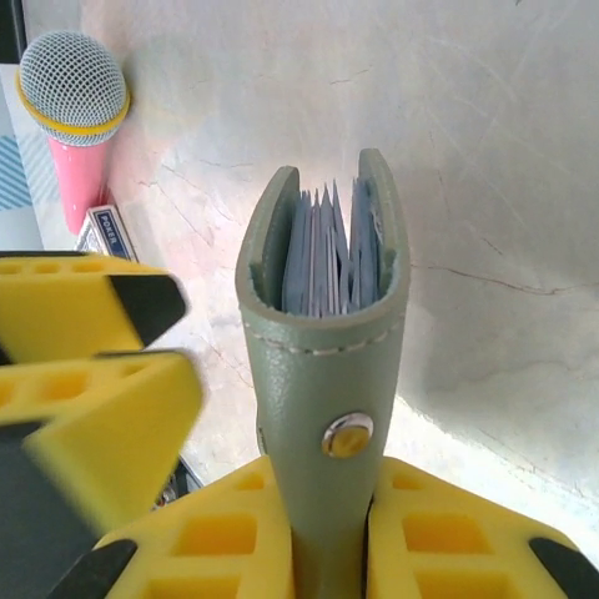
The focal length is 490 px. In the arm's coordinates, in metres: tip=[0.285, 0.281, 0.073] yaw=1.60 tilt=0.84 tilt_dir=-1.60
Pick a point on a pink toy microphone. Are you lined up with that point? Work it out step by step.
Pink toy microphone: pixel (73, 87)
Spot straight below the gripper: (509, 364)
Error right in the image ≈ -0.218 m
Error up in the image ≈ 0.071 m
Image right, in the arm's axes = (cos(yaw), sin(yaw)) = (cos(1.60), sin(1.60)) = (-0.029, 1.000)
Image up, in the arm's axes = (-sin(yaw), cos(yaw)) = (-1.000, -0.029)
Move = error right × image right + error up × image up = -0.218 × (-0.029, 1.000) + 0.071 × (-1.000, -0.029) = (-0.065, -0.220) m
Target = tip + move = (0.285, 0.281) + (-0.065, -0.220) = (0.220, 0.061) m
Length of the move = √((-0.065)² + (-0.220)²) = 0.229 m
Lined up (within 0.02 m)? 0.229 ≥ 0.02, so no
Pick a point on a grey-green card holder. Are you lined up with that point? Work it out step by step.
Grey-green card holder: pixel (323, 412)
Spot straight below the gripper: (509, 364)
Error right in the image ≈ 0.018 m, ignoring height (the point only appears left of the landing spot because of the viewpoint)
Error up in the image ≈ 0.035 m, ignoring height (the point only appears below the landing spot because of the viewpoint)
Image right, in the arm's axes = (cos(yaw), sin(yaw)) = (cos(1.60), sin(1.60)) = (-0.029, 1.000)
Image up, in the arm's axes = (-sin(yaw), cos(yaw)) = (-1.000, -0.029)
Move = error right × image right + error up × image up = 0.018 × (-0.029, 1.000) + 0.035 × (-1.000, -0.029) = (-0.036, 0.017) m
Target = tip + move = (0.285, 0.281) + (-0.036, 0.017) = (0.249, 0.298) m
Length of the move = √((-0.036)² + 0.017²) = 0.040 m
Lined up (within 0.02 m)? 0.040 ≥ 0.02, so no
